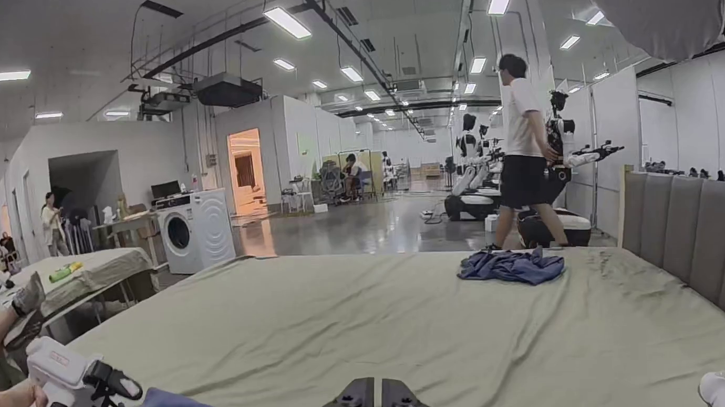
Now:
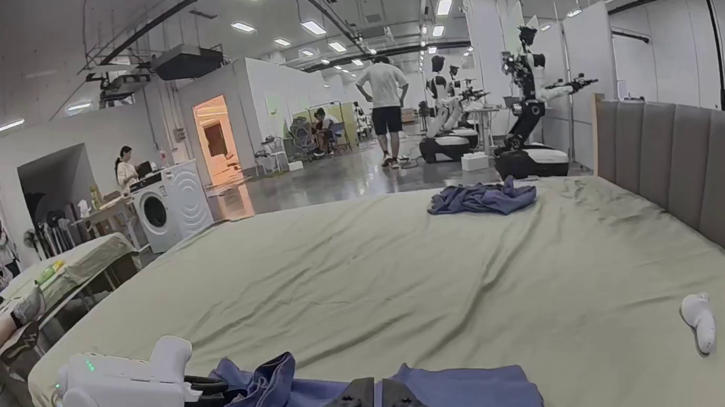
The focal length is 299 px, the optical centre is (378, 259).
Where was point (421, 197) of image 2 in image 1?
[450, 259]
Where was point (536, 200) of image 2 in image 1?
[563, 271]
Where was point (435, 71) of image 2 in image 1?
[466, 129]
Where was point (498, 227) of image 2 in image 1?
[527, 298]
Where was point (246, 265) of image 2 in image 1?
[272, 309]
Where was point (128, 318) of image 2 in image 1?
[144, 341]
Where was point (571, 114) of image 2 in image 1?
[596, 180]
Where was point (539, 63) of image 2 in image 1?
[569, 128]
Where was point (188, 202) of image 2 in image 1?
[213, 229]
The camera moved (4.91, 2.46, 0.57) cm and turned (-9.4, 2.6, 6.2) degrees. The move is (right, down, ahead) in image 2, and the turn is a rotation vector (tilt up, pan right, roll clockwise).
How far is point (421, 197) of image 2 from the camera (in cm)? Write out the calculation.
Match in image 1: (450, 259)
Lens distortion: small
With the camera's turn undone = (450, 259) rotated by (9.4, -2.6, -6.2) degrees = (434, 203)
Parallax in x = 434 - 421 = 13 px
Pixels from centre = 434 - 378 = 56 px
Depth = (focal length * move right - pixels from centre * move ahead) / parallax = (299 * 4.91 - 56 * 0.57) / 13 = (1468.09 - 31.92) / 13 = 1436.17 / 13 = 110.5 cm
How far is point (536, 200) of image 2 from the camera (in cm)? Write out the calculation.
Match in image 1: (563, 271)
Lens distortion: too large to triangulate
Depth ≈ 90.0 cm
